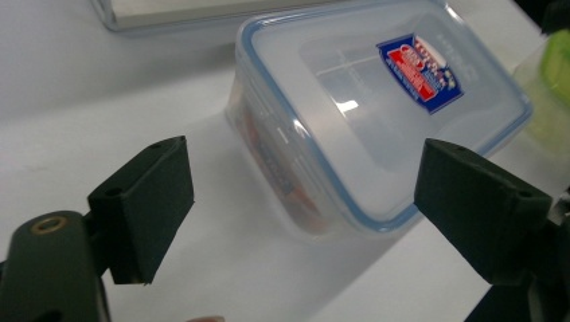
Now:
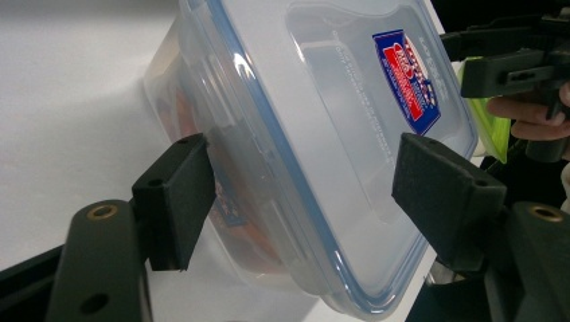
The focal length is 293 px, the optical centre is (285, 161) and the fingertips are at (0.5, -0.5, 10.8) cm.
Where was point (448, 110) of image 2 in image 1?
[478, 89]
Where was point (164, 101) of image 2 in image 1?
[238, 118]
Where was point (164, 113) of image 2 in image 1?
[240, 126]
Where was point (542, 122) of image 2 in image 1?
out of view
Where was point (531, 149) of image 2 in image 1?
out of view
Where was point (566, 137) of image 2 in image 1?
out of view
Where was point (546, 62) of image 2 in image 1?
out of view
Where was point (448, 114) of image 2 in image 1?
[478, 93]
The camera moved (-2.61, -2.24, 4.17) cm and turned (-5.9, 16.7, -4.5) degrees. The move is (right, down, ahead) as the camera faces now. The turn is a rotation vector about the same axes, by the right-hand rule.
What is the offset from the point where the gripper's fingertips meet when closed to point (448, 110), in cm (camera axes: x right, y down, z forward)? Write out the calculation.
Same point in image 1: (478, 89)
Lens distortion: small
With the camera's turn undone = (478, 89) rotated by (5.9, -16.7, 4.5) degrees = (381, 79)
Shift in x = 381 - 448 = -67 px
Pixels from centre = 381 - 285 = 96 px
Depth = (focal length * move right - pixels from centre * move ahead) / shift = (293 * (-2.61) - 96 * 4.17) / (-67) = (-764.73 - 400.32) / (-67) = -1165.05 / (-67) = 17.4 cm
Right of the camera = (x - centre x) * depth / focal length = (448 - 285) * 17.4 / 293 = 9.7 cm
Down from the camera = (y - centre y) * depth / focal length = (110 - 161) * 17.4 / 293 = -3.0 cm
Offset = (right, down, depth) - fingertips = (9.7, -3.0, 17.4) - (0.5, -0.5, 10.8) = (9.2, -2.5, 6.6) cm
Would closing now pinch that exact spot? no
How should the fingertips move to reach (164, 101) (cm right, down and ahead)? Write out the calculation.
Same point in image 1: (238, 118)
Lens distortion: small
With the camera's turn undone = (238, 118) rotated by (5.9, -16.7, 4.5) degrees = (146, 73)
Shift in y = 73 - 101 = -28 px
Pixels from centre = 73 - 161 = -88 px
Depth = (focal length * move down - pixels from centre * move ahead) / shift = (293 * (-2.24) - (-88) * 4.17) / (-28) = (-656.32 - (-366.96)) / (-28) = -289.36 / (-28) = 10.3 cm
Right of the camera = (x - centre x) * depth / focal length = (164 - 285) * 10.3 / 293 = -4.3 cm
Down from the camera = (y - centre y) * depth / focal length = (101 - 161) * 10.3 / 293 = -2.1 cm
Offset = (right, down, depth) - fingertips = (-4.3, -2.1, 10.3) - (0.5, -0.5, 10.8) = (-4.8, -1.6, -0.5) cm
Would closing now pinch that exact spot? maybe
